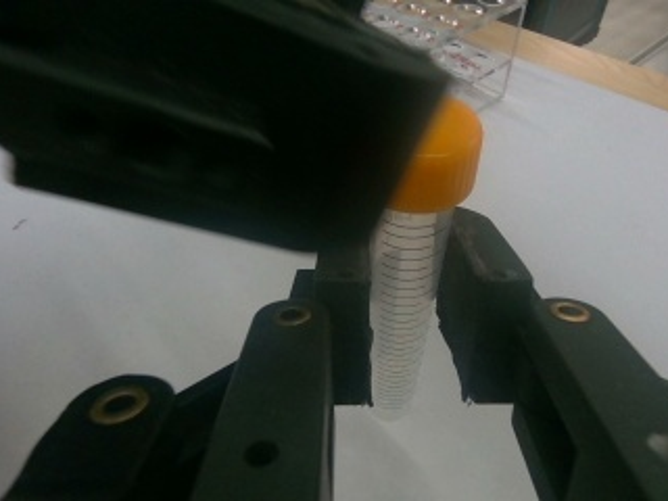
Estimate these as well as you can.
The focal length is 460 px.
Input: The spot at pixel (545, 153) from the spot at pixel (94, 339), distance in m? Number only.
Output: 0.274
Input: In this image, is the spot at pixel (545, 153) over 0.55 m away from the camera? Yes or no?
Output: no
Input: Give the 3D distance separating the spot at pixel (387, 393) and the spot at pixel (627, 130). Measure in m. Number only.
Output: 0.280
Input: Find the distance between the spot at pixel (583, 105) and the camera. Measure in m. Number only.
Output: 0.315
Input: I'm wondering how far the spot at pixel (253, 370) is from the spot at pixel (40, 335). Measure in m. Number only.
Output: 0.200
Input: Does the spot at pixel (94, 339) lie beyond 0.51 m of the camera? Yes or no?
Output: no
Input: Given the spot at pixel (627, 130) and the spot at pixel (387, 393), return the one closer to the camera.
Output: spot at pixel (387, 393)
